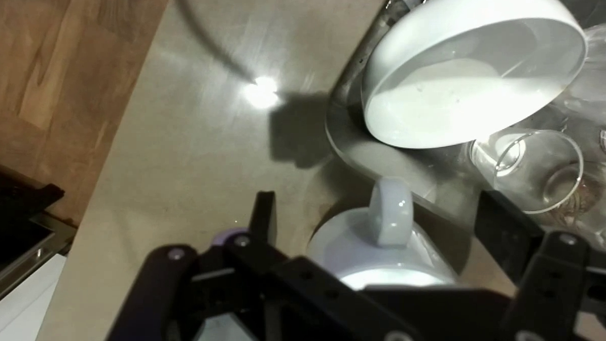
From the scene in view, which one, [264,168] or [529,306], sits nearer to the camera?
[529,306]

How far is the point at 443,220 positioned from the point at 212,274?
154mm

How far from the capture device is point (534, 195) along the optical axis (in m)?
0.35

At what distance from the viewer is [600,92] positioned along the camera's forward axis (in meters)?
0.27

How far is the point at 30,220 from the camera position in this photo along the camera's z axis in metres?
1.26

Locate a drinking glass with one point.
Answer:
[537, 172]

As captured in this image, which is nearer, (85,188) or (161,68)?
(161,68)

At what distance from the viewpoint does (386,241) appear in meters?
0.16

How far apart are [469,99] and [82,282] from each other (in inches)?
12.90

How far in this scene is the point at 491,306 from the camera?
3.50 inches

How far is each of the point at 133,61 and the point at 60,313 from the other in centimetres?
101.8

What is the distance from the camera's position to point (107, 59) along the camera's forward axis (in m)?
1.13

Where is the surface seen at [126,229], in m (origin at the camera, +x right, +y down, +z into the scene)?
(-0.111, 0.037, 0.237)

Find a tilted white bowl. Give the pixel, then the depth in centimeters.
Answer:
(469,83), 29.7 centimeters

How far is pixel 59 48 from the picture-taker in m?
1.13

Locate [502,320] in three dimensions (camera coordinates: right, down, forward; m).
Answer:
(0.040, 0.030, 0.074)

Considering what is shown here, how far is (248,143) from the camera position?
0.21 m

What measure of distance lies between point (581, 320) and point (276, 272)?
24.8 cm
